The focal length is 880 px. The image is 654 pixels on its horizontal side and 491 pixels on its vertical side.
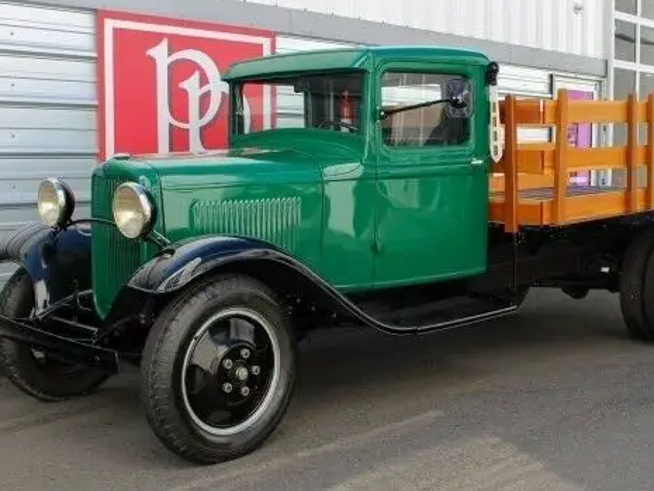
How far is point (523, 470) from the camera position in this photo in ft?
12.8

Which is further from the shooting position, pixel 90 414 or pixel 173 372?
pixel 90 414

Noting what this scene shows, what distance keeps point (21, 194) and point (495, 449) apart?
3511 millimetres

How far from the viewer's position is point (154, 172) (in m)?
4.23

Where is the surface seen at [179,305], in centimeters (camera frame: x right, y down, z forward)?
(-65, 27, 394)

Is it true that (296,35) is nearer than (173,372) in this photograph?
No

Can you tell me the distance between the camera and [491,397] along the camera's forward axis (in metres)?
5.06

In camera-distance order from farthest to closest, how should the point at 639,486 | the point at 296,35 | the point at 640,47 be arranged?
the point at 640,47 > the point at 296,35 > the point at 639,486

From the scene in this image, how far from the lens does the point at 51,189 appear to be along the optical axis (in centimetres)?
487

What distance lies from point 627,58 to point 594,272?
231 inches

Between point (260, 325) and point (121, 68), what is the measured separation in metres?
2.80

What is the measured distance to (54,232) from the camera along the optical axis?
4.97 metres

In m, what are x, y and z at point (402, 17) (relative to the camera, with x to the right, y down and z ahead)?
(0.71, -2.13, 8.17)

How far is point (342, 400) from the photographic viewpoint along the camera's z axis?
5083 mm

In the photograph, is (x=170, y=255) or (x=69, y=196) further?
(x=69, y=196)

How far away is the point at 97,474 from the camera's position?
4.01 metres

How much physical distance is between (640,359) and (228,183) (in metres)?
3.21

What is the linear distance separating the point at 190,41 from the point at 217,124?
0.66 meters

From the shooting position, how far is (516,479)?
382cm

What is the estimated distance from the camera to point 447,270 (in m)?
5.19

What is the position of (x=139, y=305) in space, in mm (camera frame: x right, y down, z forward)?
(-832, 269, 3975)

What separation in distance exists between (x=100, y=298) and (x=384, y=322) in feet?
4.94

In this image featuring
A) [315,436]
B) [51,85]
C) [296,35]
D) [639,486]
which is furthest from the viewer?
[296,35]
